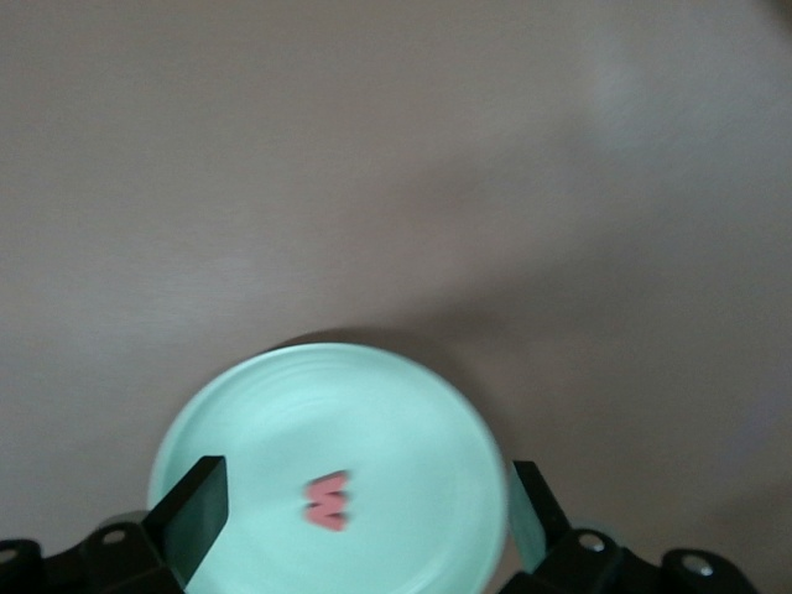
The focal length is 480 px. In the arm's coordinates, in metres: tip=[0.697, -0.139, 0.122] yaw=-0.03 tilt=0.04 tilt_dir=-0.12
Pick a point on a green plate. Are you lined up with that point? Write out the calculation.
Green plate: pixel (366, 488)
Where the gripper would land: (374, 390)
Gap right in the picture ≈ -0.006 m
Gap up in the picture ≈ -0.063 m
Picture right, in the arm's axes = (cos(yaw), sin(yaw)) = (cos(-0.03), sin(-0.03)) = (1.000, -0.030)
Picture up, in the arm's axes = (-sin(yaw), cos(yaw)) = (0.030, 1.000)
Move = gap right × picture right + gap up × picture up = -0.006 × (1.000, -0.030) + (-0.063) × (0.030, 1.000) = (-0.008, -0.063) m
Target = tip + move = (0.697, -0.139) + (-0.008, -0.063) = (0.689, -0.202) m
Length of the move = √((-0.008)² + (-0.063)²) = 0.064 m
Lined up (within 0.02 m)? 0.064 ≥ 0.02, so no
